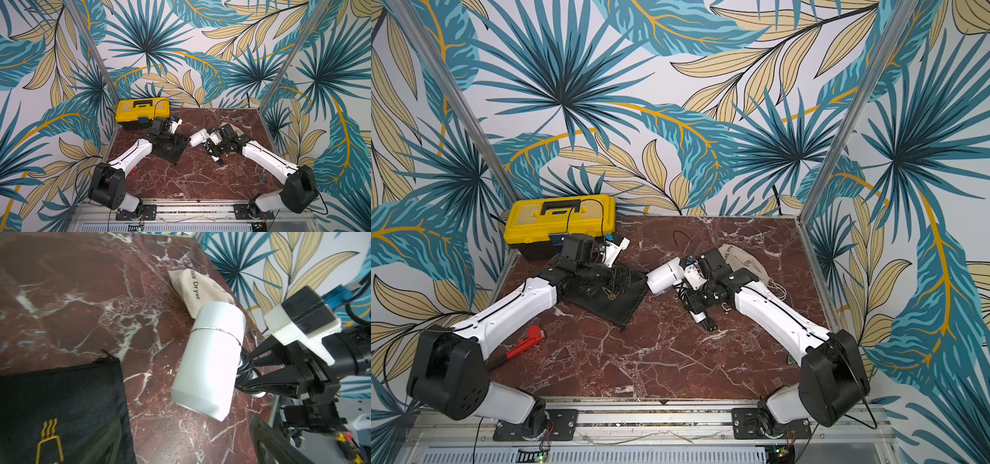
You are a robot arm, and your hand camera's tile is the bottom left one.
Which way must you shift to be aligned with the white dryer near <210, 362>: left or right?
right

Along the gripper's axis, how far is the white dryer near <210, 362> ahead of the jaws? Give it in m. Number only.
0.044

